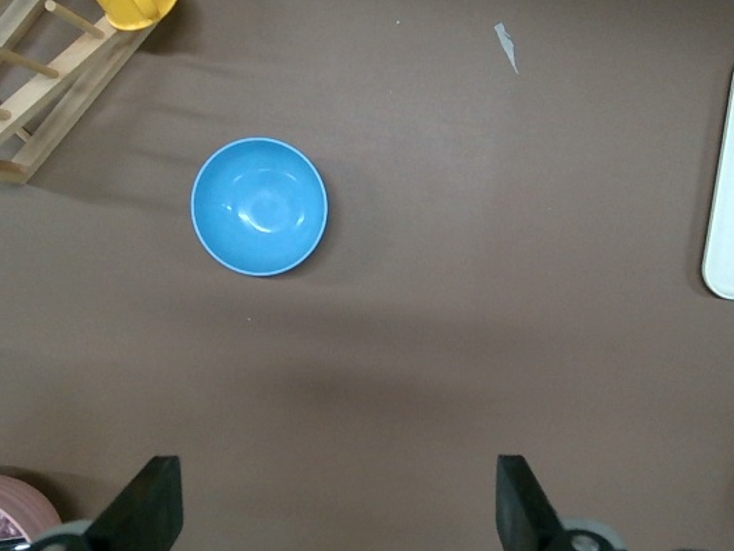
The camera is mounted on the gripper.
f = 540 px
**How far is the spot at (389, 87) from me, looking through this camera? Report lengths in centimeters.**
The depth is 55.5 centimeters.

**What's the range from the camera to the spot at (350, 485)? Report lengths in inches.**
23.7 inches.

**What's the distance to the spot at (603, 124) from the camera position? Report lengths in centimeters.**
The spot at (603, 124) sits about 55.0 centimeters away.

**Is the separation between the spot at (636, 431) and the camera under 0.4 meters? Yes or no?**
no

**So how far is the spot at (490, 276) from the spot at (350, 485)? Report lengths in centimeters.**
About 28.2 centimeters, straight-line.

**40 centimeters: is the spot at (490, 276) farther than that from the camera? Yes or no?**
yes

